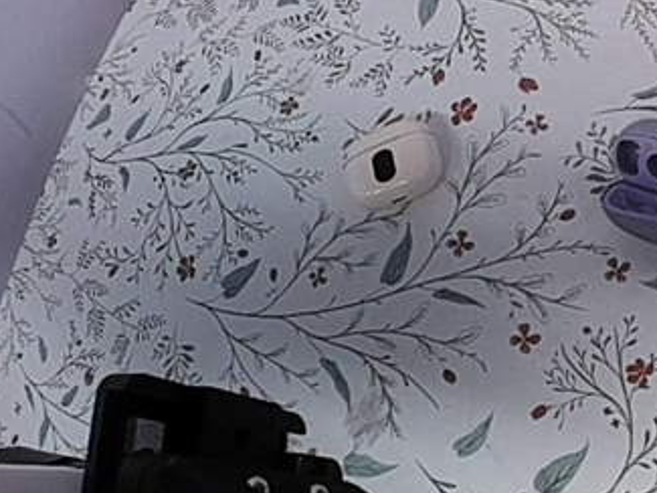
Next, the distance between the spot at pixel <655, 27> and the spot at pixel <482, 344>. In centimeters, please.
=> Estimated: 19.5 centimeters.
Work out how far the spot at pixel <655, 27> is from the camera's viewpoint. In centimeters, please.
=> It's about 32.8 centimeters away.
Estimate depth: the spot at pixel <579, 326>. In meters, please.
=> 0.302 meters.
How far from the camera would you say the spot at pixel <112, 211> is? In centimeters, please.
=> Depth: 52.6 centimeters.
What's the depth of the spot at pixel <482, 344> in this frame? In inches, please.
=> The spot at pixel <482, 344> sits about 12.8 inches away.
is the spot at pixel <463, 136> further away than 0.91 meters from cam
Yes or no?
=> No
